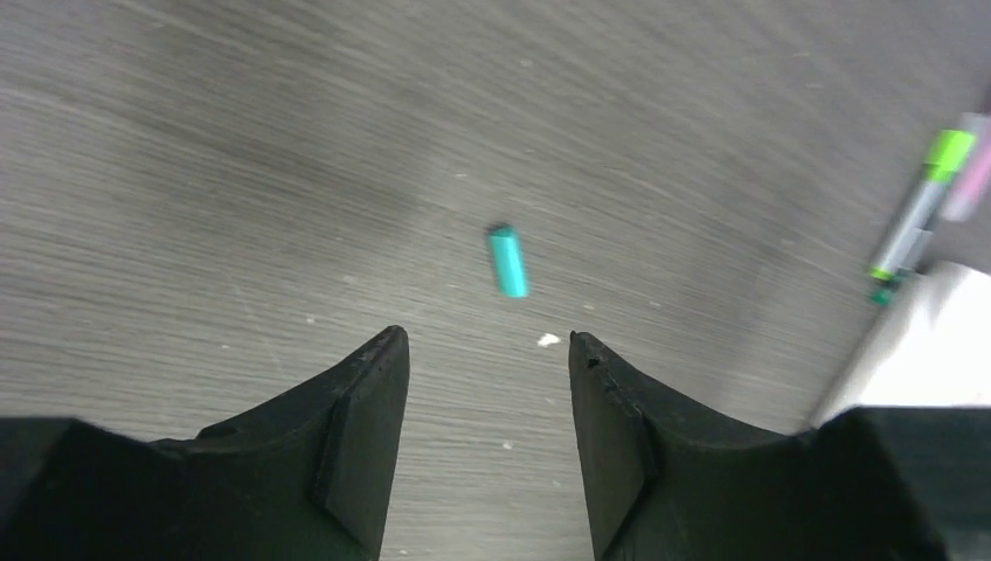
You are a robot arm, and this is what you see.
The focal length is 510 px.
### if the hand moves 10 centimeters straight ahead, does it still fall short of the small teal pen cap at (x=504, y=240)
no

